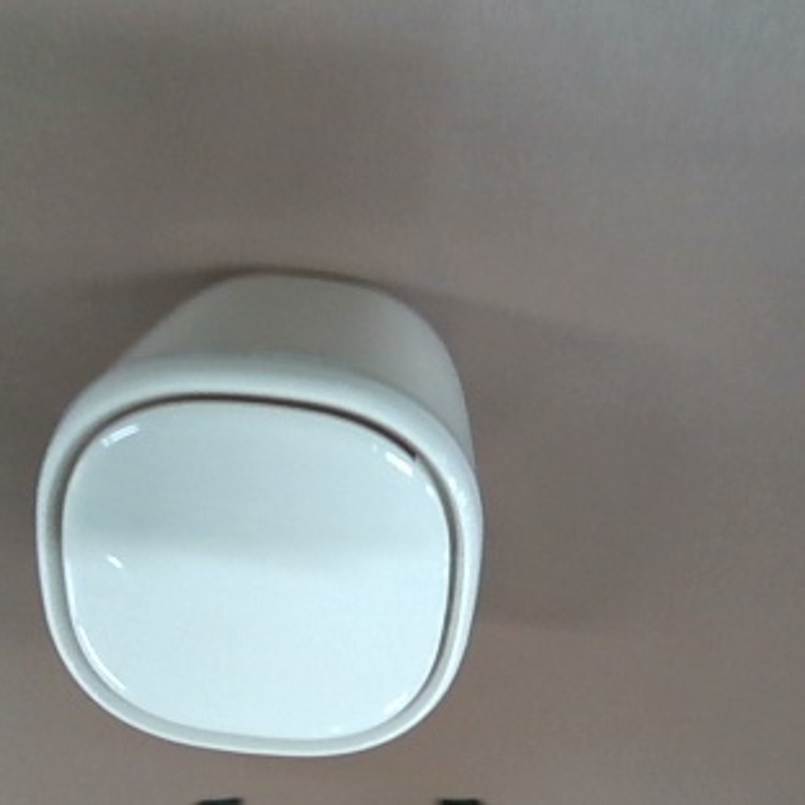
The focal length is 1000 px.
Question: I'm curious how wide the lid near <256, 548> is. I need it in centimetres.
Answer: Best guess: 11.5 centimetres.

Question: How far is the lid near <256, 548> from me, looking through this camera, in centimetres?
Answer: I'd estimate 28.7 centimetres.

